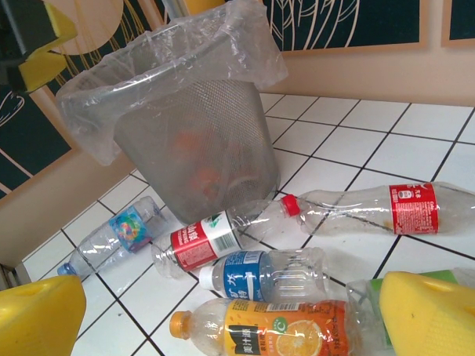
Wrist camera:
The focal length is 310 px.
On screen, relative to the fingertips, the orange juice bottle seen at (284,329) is lower.
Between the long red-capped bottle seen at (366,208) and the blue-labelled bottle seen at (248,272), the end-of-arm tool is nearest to the blue-labelled bottle.
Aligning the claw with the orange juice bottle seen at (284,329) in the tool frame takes 5.5cm right and 19.4cm down.
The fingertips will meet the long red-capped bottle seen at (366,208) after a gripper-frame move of 17.5cm right, 13.6cm down and 26.0cm forward.
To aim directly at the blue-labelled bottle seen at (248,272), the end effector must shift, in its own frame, down.
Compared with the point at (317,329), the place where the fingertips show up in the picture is higher.
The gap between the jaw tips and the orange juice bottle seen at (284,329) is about 24.1cm.
